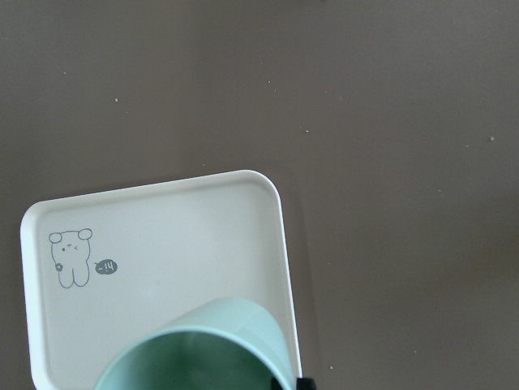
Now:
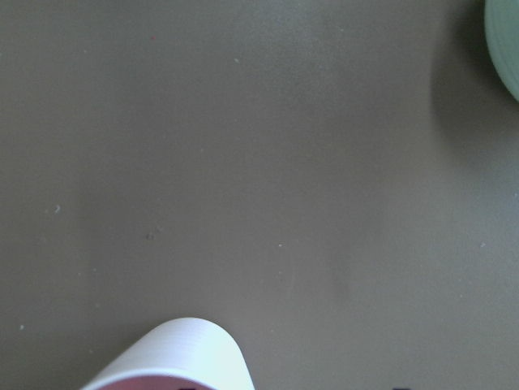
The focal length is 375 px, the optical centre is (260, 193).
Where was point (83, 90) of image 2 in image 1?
out of view
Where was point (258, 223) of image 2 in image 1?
out of view
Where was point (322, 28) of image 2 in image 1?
out of view
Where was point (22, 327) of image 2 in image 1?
out of view
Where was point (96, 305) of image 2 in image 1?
out of view
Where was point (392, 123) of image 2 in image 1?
out of view
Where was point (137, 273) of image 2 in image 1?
out of view
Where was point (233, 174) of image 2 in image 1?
out of view
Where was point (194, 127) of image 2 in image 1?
out of view
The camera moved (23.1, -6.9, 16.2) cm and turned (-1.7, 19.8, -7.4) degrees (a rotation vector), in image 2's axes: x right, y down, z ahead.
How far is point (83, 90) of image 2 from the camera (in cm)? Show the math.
Same point in image 1: out of view, so can't triangulate
Depth ≈ 19.3 cm
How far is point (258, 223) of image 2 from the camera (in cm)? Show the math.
Same point in image 1: out of view, so can't triangulate
Depth ≈ 19.8 cm
